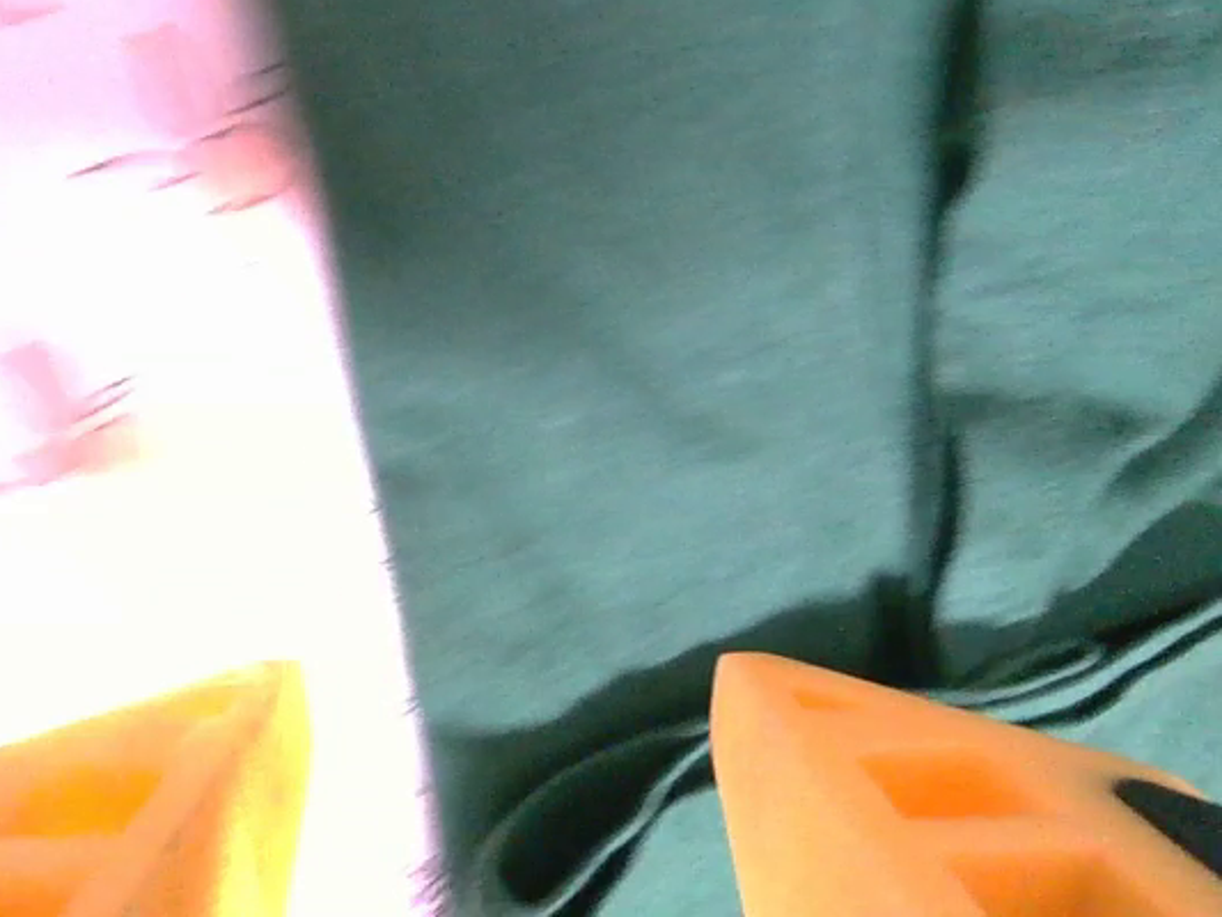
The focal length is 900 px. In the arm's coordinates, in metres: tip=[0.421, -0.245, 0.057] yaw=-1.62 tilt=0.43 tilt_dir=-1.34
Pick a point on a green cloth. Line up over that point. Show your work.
Green cloth: at (771, 150)
Where the gripper would land: (405, 534)
Offset right in the picture ≈ 0.055 m
Offset up in the picture ≈ 0.051 m
Picture right, in the arm's axes = (cos(yaw), sin(yaw)) = (cos(-1.62), sin(-1.62)) = (-0.049, -0.999)
Picture up, in the arm's axes = (-sin(yaw), cos(yaw)) = (0.999, -0.049)
Move = offset right * picture right + offset up * picture up = 0.055 * (-0.049, -0.999) + 0.051 * (0.999, -0.049) = (0.048, -0.057) m
New position = tip + move = (0.421, -0.245) + (0.048, -0.057) = (0.469, -0.302) m
Distance to move = sqrt(0.048^2 + (-0.057)^2) = 0.075 m
Lined up to begin with (within 0.02 m)? 0.075 >= 0.02, so no
